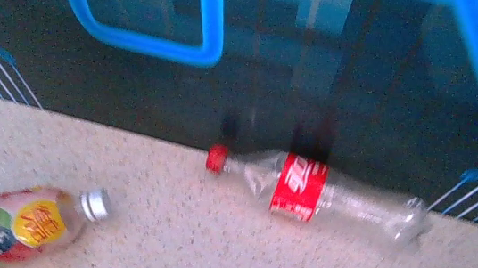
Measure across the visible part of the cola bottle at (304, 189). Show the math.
Actual span: about 25.9 cm
Edges: (207, 157), (426, 230)
Apparent span = sqrt((426 - 207)^2 + (230 - 157)^2) = 231 px
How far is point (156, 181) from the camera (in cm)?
41.3
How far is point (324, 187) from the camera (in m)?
0.358
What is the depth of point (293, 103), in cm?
32.3
